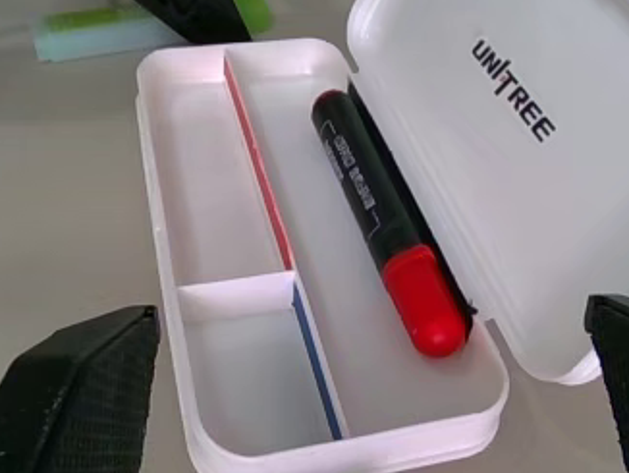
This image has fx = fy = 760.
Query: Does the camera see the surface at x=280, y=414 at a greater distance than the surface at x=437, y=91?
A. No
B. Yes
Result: A
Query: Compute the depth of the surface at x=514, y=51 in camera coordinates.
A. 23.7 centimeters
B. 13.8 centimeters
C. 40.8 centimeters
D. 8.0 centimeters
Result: A
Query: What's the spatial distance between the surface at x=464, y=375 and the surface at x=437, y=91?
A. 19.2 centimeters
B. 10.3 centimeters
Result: B
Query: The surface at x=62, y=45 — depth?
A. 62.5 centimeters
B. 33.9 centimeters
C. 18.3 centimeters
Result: B
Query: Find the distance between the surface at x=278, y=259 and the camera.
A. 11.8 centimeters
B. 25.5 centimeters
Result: B
